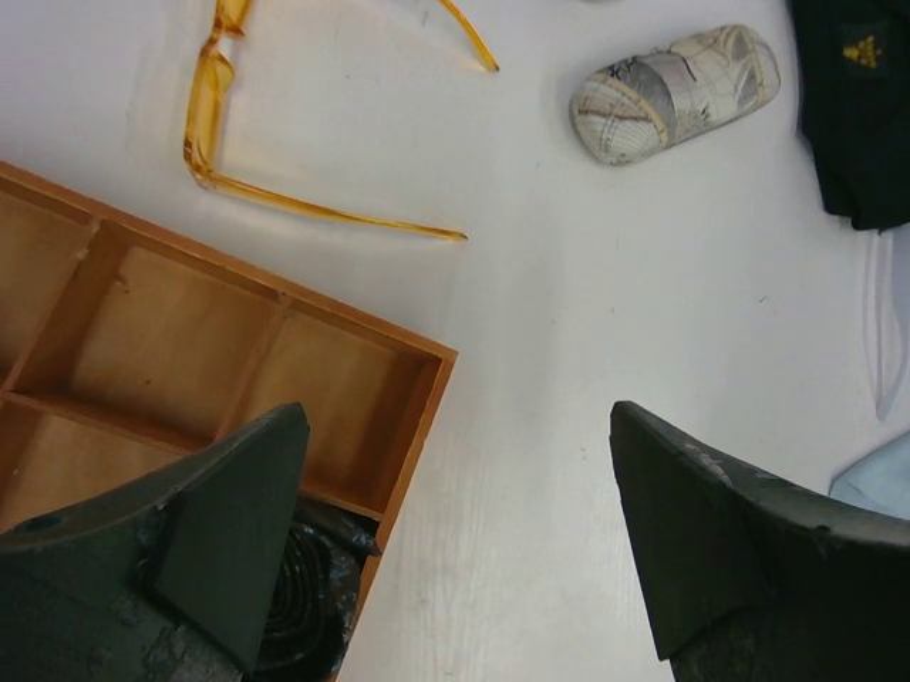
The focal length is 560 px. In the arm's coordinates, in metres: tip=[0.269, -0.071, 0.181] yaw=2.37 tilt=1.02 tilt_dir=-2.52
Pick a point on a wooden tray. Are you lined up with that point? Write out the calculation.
Wooden tray: at (147, 341)
Going straight down, the gripper lands at: (375, 409)
Offset right in the image ≈ -0.116 m
Offset up in the image ≈ 0.035 m
Image right, in the arm's axes = (cos(yaw), sin(yaw)) = (cos(2.37), sin(2.37)) = (-0.717, 0.697)
Image up, in the arm's axes = (-sin(yaw), cos(yaw)) = (-0.697, -0.717)
Move = offset right × image right + offset up × image up = -0.116 × (-0.717, 0.697) + 0.035 × (-0.697, -0.717) = (0.059, -0.106) m
New position = tip + move = (0.269, -0.071) + (0.059, -0.106) = (0.328, -0.177) m
Length of the move = √(0.059² + (-0.106)²) = 0.121 m
Lined up (within 0.02 m)? 0.121 ≥ 0.02, so no
